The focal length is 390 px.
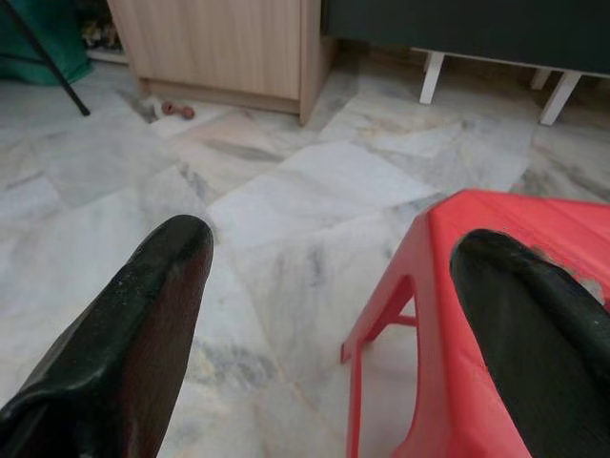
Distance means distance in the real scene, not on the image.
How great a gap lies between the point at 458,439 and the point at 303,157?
3.070 feet

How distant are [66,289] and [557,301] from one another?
911 millimetres

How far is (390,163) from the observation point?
109.5 centimetres

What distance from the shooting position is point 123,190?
0.98 metres

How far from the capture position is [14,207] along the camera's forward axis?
0.93 m

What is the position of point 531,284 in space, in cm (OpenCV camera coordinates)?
(4.2, 1.0, 7.2)

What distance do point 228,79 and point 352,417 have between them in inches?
38.65

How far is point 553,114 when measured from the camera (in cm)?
122.6

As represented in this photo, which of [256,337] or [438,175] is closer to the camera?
[256,337]

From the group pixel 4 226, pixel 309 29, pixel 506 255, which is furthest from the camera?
pixel 309 29

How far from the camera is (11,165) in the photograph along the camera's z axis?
1.02 metres

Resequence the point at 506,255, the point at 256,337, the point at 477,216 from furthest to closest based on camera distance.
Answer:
the point at 256,337 → the point at 477,216 → the point at 506,255

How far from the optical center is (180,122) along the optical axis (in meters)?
1.19

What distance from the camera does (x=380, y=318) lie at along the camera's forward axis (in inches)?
20.08

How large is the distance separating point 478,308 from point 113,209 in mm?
986

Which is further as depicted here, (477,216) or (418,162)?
(418,162)

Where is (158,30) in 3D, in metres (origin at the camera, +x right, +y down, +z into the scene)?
(-0.420, -0.562, 1.079)

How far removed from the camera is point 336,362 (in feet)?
2.33

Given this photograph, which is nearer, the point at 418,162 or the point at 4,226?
the point at 4,226

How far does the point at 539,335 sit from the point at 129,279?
0.07 meters

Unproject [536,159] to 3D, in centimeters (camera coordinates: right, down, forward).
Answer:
(68.0, -20.8, 113.9)

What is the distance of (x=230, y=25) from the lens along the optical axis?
40.21 inches

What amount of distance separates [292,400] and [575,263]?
50.1 centimetres
